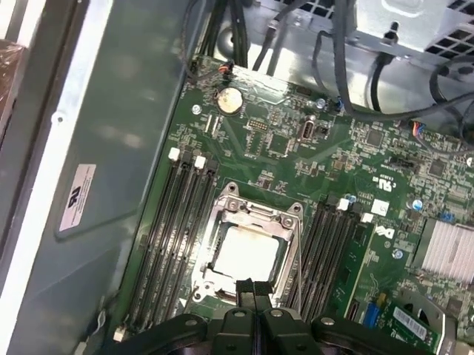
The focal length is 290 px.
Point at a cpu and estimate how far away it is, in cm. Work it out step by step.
Pixel: (244, 251)
Edges: (221, 247), (273, 264)
Apparent size = √((273 − 221)² + (264 − 247)²) = 55 px
Physical size ≈ 4.5 cm
Depth = focal length × physical size / apparent size = 290 × 4.5 / 55 = 23.7 cm
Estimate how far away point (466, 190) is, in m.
0.25
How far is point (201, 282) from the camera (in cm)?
24.1
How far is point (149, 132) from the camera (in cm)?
20.2
